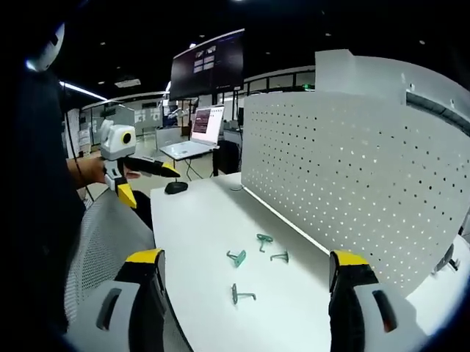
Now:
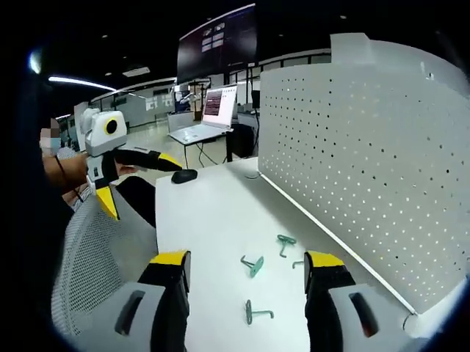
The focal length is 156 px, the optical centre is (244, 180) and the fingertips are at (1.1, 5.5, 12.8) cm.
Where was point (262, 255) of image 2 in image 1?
[244, 250]
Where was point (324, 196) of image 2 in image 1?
[303, 206]
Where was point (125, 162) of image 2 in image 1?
[133, 168]
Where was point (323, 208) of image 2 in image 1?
[302, 217]
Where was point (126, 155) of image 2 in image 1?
[134, 163]
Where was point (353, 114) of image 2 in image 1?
[332, 137]
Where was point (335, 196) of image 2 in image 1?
[312, 205]
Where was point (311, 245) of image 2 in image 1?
[288, 243]
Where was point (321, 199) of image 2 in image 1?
[300, 209]
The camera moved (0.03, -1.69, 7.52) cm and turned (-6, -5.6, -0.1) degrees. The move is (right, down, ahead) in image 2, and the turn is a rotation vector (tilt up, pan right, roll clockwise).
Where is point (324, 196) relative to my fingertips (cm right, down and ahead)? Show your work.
Match in image 1: (303, 206)
Lens distortion: too large to triangulate
Depth ≈ 32.0 cm
Right of the camera ≈ 18.4 cm
Down from the camera ≈ 3.7 cm
From the fingertips = (right, down, depth) - fingertips = (18.4, 3.7, 32.0) - (1.1, 5.5, 12.8) = (17.3, -1.8, 19.2) cm
Between the fingers? no
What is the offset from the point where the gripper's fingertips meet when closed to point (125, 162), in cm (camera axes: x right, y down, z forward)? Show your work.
Match in image 1: (133, 168)
Lens distortion: too large to triangulate
Depth ≈ 22.1 cm
Right of the camera ≈ -21.7 cm
Down from the camera ≈ -3.2 cm
From the fingertips = (right, down, depth) - fingertips = (-21.7, -3.2, 22.1) - (1.1, 5.5, 12.8) = (-22.8, -8.7, 9.3) cm
Between the fingers? no
